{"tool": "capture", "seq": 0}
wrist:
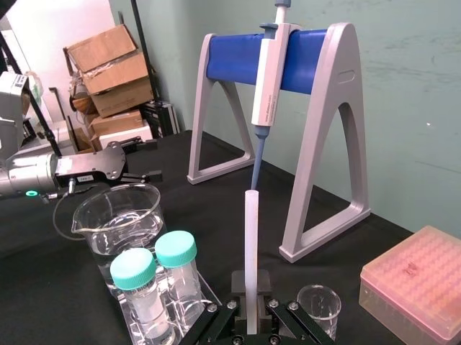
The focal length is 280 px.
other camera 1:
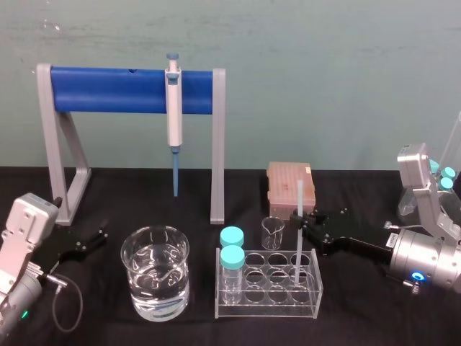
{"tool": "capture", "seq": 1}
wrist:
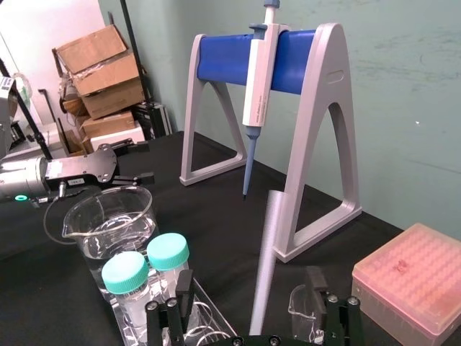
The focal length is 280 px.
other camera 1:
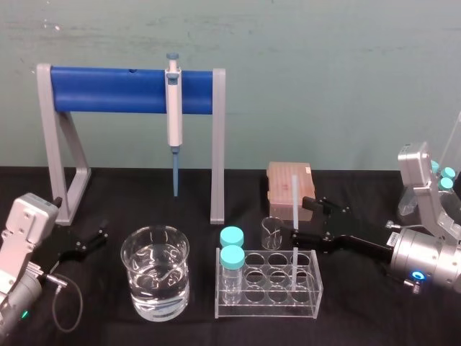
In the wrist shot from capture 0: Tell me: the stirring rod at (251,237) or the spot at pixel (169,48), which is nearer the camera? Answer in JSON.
{"value": "stirring rod at (251,237)"}

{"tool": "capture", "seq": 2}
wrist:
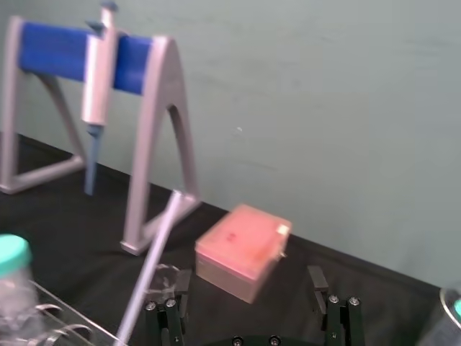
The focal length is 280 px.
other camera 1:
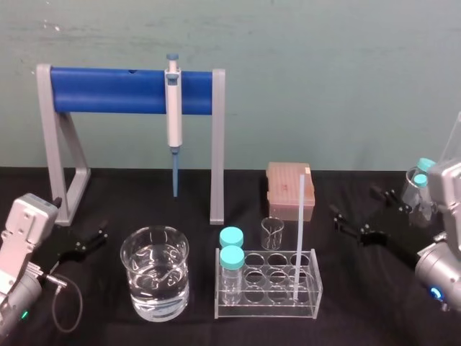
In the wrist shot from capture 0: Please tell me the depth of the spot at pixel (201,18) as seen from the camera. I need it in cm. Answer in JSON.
{"value_cm": 115.8}

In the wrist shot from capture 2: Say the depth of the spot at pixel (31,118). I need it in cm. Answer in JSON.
{"value_cm": 114.2}

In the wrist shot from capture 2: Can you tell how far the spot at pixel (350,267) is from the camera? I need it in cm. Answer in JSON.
{"value_cm": 39.9}

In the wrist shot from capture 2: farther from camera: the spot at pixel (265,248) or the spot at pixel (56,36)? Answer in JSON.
{"value": "spot at pixel (56,36)"}

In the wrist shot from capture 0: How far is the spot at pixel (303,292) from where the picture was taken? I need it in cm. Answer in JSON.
{"value_cm": 27.1}

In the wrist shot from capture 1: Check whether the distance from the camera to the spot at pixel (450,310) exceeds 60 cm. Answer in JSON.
{"value": false}

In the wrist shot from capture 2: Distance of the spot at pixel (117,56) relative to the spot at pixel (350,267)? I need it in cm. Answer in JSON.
{"value_cm": 42.2}

